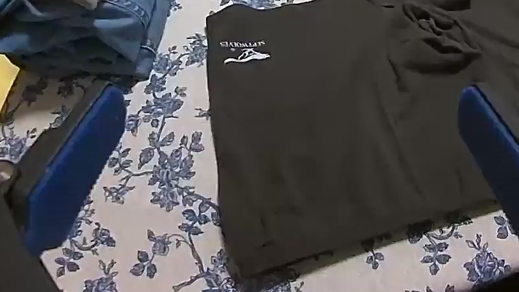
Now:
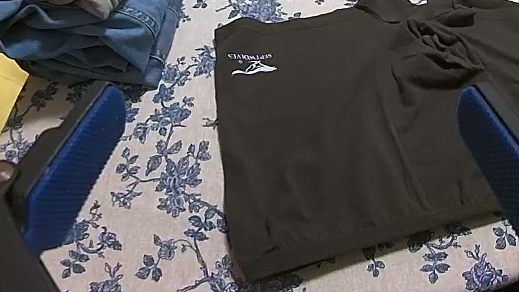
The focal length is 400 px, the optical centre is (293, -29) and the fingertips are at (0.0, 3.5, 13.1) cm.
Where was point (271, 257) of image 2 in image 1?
[267, 251]
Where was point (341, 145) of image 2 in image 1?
[337, 134]
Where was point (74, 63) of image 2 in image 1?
[64, 56]
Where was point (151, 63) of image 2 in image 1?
[142, 54]
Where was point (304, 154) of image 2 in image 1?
[299, 145]
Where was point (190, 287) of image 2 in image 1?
[185, 283]
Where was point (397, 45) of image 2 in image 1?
[392, 30]
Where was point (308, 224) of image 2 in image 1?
[304, 217]
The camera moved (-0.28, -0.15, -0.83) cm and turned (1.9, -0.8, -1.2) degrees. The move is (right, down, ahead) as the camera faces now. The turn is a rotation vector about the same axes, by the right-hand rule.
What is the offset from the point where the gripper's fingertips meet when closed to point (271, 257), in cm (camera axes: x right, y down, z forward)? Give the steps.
Match in image 1: (267, 251)
Lens distortion: too large to triangulate
Estimated depth ≈ 18.1 cm
Right of the camera ≈ -1.2 cm
Down from the camera ≈ 16.0 cm
From the fingertips = (right, down, depth) − fingertips = (-1.2, 16.0, 18.1) − (0.0, 3.5, 13.1) = (-1.2, 12.5, 5.0) cm
If I closed now, would that point be between the fingertips? no
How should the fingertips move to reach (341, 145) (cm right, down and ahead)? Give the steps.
Match in image 1: (337, 134)
Lens distortion: too large to triangulate
Estimated depth ≈ 27.2 cm
Right of the camera ≈ 3.6 cm
Down from the camera ≈ 12.7 cm
From the fingertips = (right, down, depth) − fingertips = (3.6, 12.7, 27.2) − (0.0, 3.5, 13.1) = (3.6, 9.2, 14.1) cm
If I closed now, would that point be between the fingertips? no
